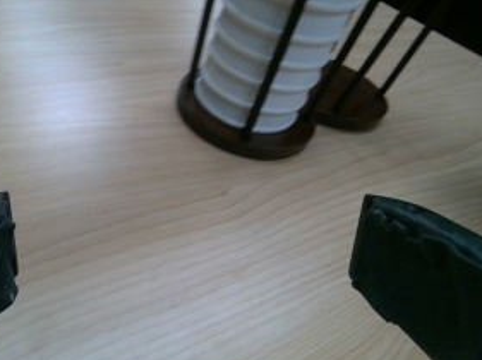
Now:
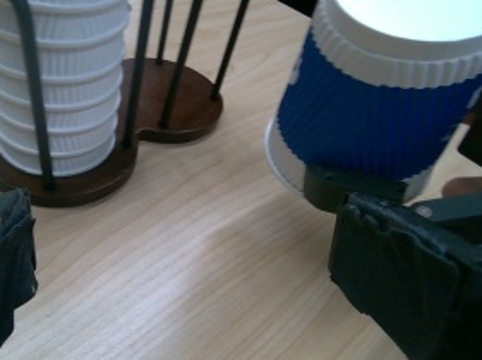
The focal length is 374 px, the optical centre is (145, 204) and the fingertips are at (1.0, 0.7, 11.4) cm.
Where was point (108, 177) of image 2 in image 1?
[294, 141]
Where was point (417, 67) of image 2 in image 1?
out of view
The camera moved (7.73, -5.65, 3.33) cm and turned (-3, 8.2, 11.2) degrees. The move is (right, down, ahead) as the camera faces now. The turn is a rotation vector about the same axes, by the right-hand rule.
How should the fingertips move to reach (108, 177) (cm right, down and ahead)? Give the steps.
Match in image 1: (294, 141)
Lens distortion: small
With the camera's turn undone = (294, 141) rotated by (3, -8.2, -11.2) degrees = (220, 102)
Disparity in x = 220 - 108 = 112 px
Pixels from centre = 220 - 145 = 75 px
Depth = (focal length · move right - pixels from centre · move ahead) / disparity = (374 · 7.73 - 75 · 3.33) / 112 = (2891.02 - 249.75) / 112 = 2641.27 / 112 = 23.6 cm
Right of the camera = (x - centre x) · depth / focal length = (108 - 145) · 23.6 / 374 = -2.3 cm
Down from the camera = (y - centre y) · depth / focal length = (177 - 204) · 23.6 / 374 = -1.7 cm
Offset = (right, down, depth) - fingertips = (-2.3, -1.7, 23.6) - (1.0, 0.7, 11.4) = (-3.3, -2.4, 12.2) cm
Between the fingers? no
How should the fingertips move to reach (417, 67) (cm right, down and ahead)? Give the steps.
Match in image 1: out of view, so can't triangulate
Depth ≈ 11.5 cm
Right of the camera ≈ 8.5 cm
Down from the camera ≈ -4.3 cm
Offset = (right, down, depth) - fingertips = (8.5, -4.3, 11.5) - (1.0, 0.7, 11.4) = (7.5, -5.0, 0.1) cm
Between the fingers? no
